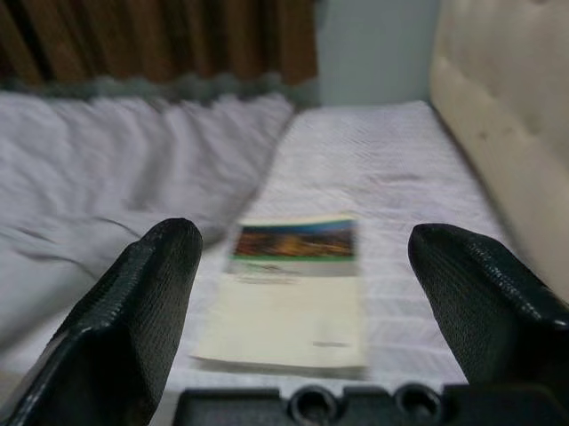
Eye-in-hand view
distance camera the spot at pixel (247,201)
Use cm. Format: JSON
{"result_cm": 71.6}
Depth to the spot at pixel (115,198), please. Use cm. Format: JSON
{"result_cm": 72.0}
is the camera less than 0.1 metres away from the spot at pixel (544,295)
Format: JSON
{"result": true}
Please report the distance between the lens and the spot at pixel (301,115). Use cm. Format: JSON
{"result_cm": 109.8}
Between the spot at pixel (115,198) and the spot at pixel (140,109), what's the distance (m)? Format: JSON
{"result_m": 0.565}
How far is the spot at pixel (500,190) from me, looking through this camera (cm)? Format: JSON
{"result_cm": 54.8}
